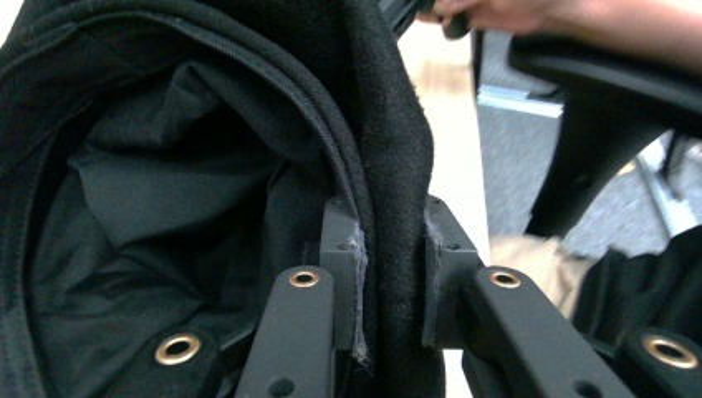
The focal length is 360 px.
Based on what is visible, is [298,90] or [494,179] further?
[494,179]

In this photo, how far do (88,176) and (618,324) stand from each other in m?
0.409

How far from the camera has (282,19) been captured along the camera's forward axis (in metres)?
0.091

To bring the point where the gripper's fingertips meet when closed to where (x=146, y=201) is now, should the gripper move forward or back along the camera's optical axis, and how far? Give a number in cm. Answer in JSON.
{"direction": "forward", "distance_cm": 5.6}

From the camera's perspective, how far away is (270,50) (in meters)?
0.091

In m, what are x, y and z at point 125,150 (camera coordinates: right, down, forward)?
(-0.108, -0.023, 0.170)

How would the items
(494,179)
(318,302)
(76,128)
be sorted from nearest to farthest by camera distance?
(318,302) < (76,128) < (494,179)

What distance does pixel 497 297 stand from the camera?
66mm

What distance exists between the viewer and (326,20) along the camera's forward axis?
0.290 ft

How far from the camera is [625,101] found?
0.305 meters

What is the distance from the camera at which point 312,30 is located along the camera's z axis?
0.090 metres

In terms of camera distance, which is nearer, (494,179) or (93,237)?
(93,237)

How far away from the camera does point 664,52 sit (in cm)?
28.1

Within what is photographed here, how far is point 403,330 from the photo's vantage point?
0.290 feet

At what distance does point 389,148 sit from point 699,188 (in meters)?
1.661

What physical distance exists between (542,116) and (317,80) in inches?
61.99

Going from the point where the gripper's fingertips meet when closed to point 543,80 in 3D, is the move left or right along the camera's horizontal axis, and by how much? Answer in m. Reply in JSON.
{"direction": "right", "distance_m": 0.162}

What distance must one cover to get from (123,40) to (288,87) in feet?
0.203

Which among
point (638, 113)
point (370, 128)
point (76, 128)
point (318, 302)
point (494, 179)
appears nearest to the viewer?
point (318, 302)

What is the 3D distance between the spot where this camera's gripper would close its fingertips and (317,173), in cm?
2.6

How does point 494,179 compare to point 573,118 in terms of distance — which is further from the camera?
point 494,179

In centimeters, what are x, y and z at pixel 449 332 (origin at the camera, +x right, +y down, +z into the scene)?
(2.2, 3.0, 8.2)

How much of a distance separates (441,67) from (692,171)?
4.724 ft

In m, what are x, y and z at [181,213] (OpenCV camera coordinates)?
(-0.079, 0.006, 0.168)

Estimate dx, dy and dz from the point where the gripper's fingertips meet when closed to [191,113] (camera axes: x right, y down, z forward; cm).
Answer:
(-6.7, -3.8, 1.4)

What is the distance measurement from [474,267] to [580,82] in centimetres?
30.5

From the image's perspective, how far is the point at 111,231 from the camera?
169mm
